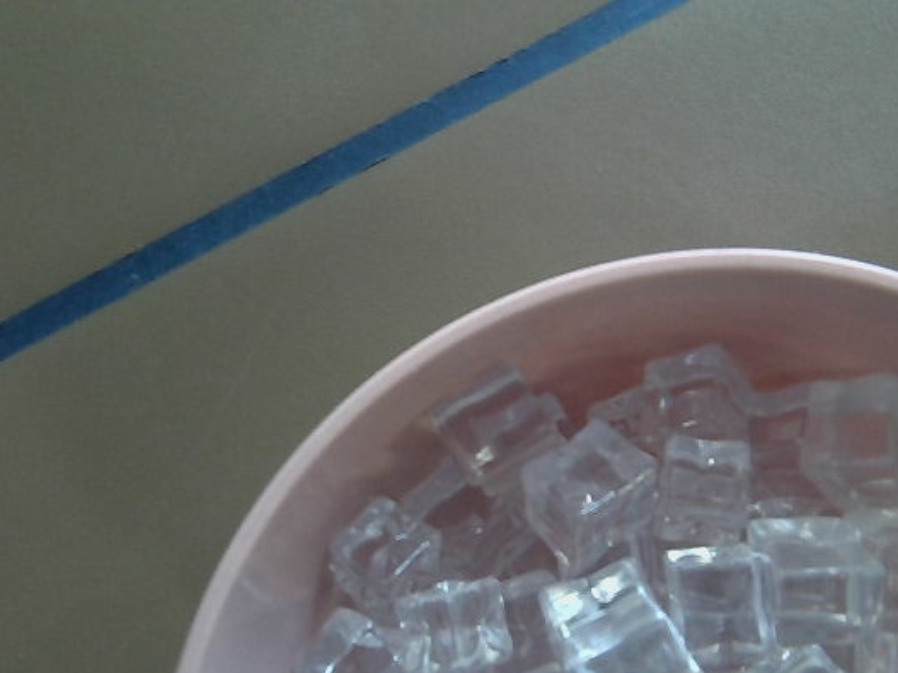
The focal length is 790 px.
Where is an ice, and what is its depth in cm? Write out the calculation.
Location: (588, 489)
Opposite edges: (535, 530), (648, 457)
Size in the image = sqrt((648 - 535)^2 + (530 - 457)^2) = 135 px
Physical size: about 3.1 cm
Depth = focal length * physical size / size in the image = 790 * 3.1 / 135 = 18.1 cm
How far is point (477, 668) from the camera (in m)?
0.178
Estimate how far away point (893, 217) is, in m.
0.237
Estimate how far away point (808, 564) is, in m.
0.176
